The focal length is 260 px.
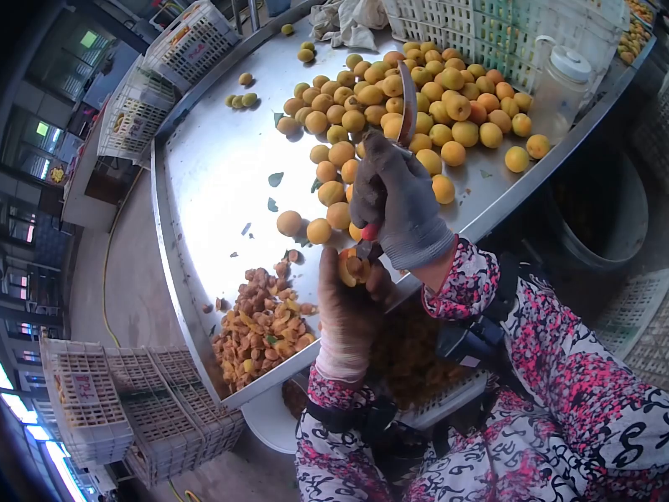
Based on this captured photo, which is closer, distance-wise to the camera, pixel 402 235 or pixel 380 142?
pixel 380 142

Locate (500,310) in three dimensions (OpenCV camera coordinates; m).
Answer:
(0.148, 0.054, 0.191)

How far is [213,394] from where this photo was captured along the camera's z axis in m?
0.417

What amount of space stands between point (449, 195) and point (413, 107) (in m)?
0.216

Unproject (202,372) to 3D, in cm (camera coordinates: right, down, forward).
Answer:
(-28.0, 24.6, 43.5)

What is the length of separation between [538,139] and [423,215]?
31.7cm

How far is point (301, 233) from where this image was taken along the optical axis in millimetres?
457

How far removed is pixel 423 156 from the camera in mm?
361

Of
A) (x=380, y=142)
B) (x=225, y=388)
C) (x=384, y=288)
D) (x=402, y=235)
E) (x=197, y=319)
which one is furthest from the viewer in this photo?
(x=197, y=319)

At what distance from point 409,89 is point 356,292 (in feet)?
0.674

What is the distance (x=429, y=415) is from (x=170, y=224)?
0.813 meters

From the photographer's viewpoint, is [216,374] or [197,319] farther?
[197,319]

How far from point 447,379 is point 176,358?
1.098 meters

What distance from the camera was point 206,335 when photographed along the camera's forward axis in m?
0.507

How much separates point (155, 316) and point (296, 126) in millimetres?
1392

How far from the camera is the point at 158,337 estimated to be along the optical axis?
1.216 meters

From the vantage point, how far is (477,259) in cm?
19.4

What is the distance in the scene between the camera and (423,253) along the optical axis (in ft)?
0.660

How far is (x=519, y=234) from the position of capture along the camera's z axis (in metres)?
0.489

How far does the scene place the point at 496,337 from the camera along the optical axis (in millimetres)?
184

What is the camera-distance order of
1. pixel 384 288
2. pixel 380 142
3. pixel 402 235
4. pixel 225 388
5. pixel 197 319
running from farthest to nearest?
pixel 197 319
pixel 225 388
pixel 384 288
pixel 402 235
pixel 380 142

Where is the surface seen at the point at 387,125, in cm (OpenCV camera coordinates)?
(8.3, -20.5, 37.6)

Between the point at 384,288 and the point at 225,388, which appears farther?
the point at 225,388
